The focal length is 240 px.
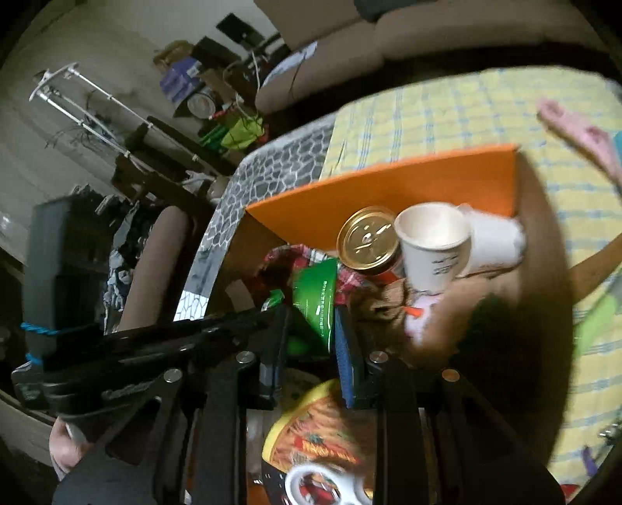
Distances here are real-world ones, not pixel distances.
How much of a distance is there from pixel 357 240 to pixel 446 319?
8.2 centimetres

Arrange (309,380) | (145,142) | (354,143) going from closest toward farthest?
(309,380) < (354,143) < (145,142)

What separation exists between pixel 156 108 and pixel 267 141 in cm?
105.9

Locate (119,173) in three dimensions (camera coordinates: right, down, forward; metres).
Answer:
(-1.150, -0.470, 1.062)

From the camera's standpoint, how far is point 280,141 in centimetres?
48.5

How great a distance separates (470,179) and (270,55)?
154.7 centimetres

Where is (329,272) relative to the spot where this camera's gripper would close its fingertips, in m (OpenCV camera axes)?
(0.010, -0.025, 0.004)

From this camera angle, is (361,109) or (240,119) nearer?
(361,109)

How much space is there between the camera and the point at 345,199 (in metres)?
0.177

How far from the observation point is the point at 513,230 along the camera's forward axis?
116mm

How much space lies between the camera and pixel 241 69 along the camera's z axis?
2.854 ft

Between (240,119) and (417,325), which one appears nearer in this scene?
(417,325)

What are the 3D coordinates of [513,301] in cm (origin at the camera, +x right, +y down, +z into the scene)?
(12.2, 3.0, 10.2)

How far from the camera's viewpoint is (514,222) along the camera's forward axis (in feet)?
0.390

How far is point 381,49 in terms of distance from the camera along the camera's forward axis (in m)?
0.562

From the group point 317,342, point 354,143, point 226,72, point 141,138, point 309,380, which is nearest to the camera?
point 317,342

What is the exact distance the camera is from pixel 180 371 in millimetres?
67

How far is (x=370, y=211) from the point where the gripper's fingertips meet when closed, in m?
0.088

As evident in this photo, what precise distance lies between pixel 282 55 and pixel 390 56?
0.820 m

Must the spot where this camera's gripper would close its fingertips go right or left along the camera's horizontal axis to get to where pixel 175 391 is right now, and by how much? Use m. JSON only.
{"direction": "left", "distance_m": 0.043}

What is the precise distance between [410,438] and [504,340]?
97mm

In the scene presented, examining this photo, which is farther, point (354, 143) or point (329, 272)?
point (354, 143)

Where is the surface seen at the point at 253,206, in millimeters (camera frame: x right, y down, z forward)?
(-54, -42, 223)

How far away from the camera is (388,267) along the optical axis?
156 mm

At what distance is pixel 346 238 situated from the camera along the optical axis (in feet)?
0.583

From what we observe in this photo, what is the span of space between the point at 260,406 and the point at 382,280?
0.126 m

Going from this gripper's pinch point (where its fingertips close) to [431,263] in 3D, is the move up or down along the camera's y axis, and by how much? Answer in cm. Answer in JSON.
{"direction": "up", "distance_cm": 2.9}
